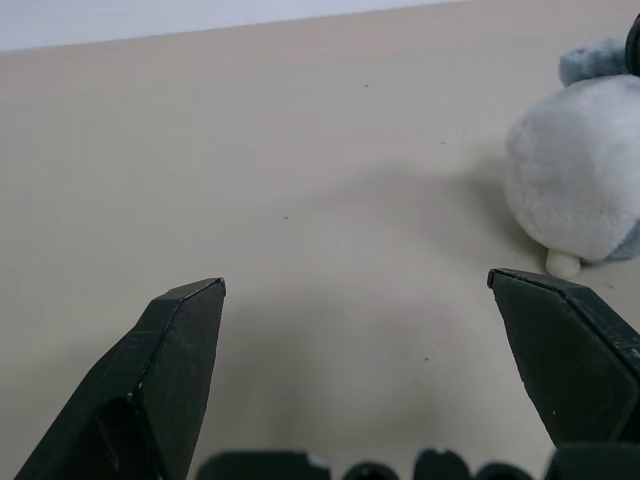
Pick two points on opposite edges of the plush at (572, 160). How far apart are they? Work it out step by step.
Real size: about 9.8 cm
Endpoints: (572, 51), (572, 275)
Size in pixels = 275 - 51 = 224 px
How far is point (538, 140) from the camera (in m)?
0.161
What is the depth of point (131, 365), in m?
0.063
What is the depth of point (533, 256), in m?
0.183
